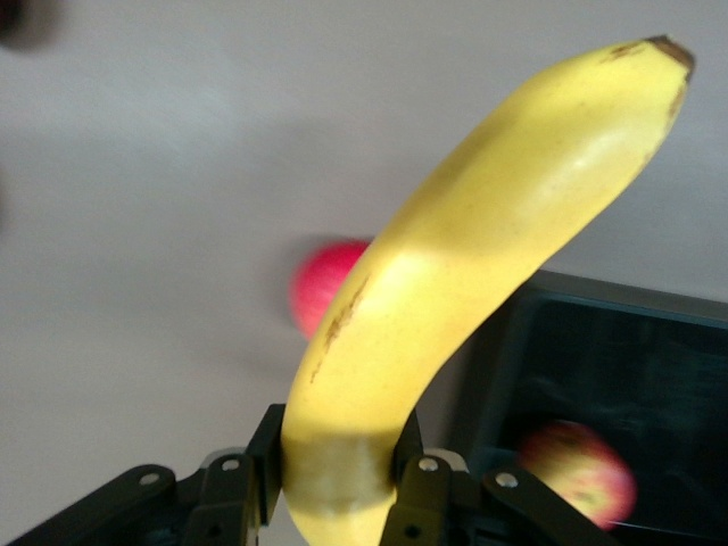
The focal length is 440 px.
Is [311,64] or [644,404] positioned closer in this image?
[311,64]

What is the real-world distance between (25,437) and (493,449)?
0.411m

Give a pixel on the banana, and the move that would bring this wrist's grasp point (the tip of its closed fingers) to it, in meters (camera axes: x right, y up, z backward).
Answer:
(455,296), offset (0.031, 0.058, 0.061)

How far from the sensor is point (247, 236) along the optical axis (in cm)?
33.2

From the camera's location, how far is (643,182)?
12.51 inches

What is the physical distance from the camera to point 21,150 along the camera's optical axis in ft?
1.038

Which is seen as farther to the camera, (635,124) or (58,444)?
(58,444)

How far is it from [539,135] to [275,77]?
25.4cm

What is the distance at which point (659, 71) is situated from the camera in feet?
0.292

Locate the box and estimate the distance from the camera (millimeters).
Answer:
(637, 341), 350 millimeters

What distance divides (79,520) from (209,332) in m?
0.269

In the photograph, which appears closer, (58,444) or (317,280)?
(317,280)

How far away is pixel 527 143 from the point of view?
0.094 metres

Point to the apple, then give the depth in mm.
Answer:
(577,472), 309 mm

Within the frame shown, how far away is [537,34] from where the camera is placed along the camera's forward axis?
29.2cm

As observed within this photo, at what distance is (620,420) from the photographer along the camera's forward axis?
371mm

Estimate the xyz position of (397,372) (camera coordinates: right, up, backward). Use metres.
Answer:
(0.008, -0.024, -0.112)

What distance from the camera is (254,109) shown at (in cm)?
30.7

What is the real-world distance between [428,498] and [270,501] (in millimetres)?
56

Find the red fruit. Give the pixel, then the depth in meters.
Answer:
[324,283], 0.276 meters

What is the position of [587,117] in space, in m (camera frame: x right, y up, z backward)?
(0.045, 0.033, -0.090)
